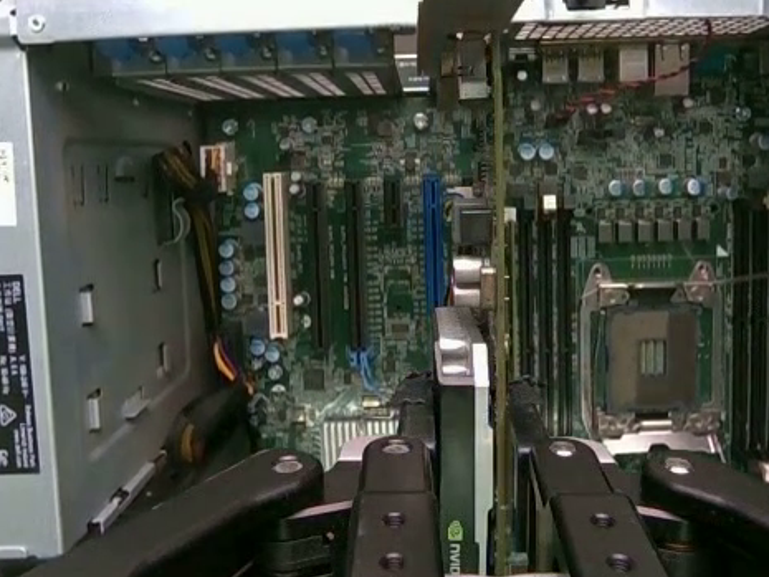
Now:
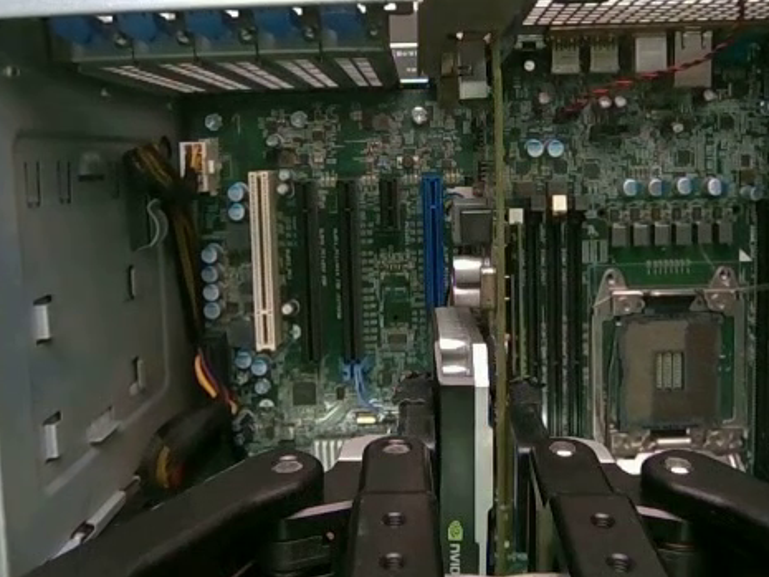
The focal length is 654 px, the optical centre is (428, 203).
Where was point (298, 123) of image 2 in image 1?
[308, 128]
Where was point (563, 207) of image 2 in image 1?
[553, 206]
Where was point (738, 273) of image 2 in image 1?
[716, 267]
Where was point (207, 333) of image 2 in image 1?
[224, 322]
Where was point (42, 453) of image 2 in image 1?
[86, 424]
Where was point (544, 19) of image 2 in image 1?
[534, 34]
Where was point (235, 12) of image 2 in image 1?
[259, 34]
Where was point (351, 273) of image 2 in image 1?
[357, 267]
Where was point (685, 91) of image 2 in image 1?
[666, 99]
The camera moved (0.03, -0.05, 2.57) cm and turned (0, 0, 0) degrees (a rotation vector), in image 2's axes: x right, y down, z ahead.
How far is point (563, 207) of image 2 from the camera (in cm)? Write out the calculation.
Same point in image 1: (553, 206)
Lens distortion: small
Without the rotation = (553, 206) rotated by (0, 0, 0) degrees = (553, 206)
Parallax in x = 553 − 563 = -10 px
Pixels from centre = 553 − 428 = 125 px
Depth = (focal length × move right − pixels from centre × move ahead) / parallax = (654 × 0.03 − 125 × 2.57) / (-10) = (19.62 − 321.25) / (-10) = -301.63 / (-10) = 30.2 cm
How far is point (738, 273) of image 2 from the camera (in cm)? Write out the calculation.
Same point in image 1: (716, 267)
Lens distortion: small
Without the rotation = (716, 267) rotated by (0, 0, 0) degrees = (716, 267)
Parallax in x = 716 − 738 = -22 px
Pixels from centre = 716 − 428 = 288 px
Depth = (focal length × move right − pixels from centre × move ahead) / parallax = (654 × 0.03 − 288 × 2.57) / (-22) = (19.62 − 740.16) / (-22) = -720.54 / (-22) = 32.8 cm
